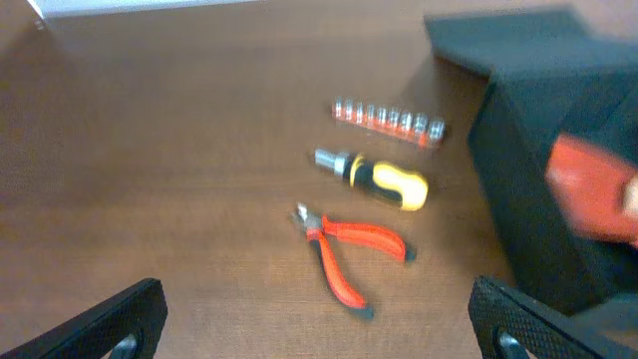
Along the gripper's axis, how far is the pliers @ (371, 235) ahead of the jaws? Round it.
It's 15 cm.
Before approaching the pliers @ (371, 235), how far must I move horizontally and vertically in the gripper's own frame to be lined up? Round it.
The gripper should go 4 cm right and 9 cm down.
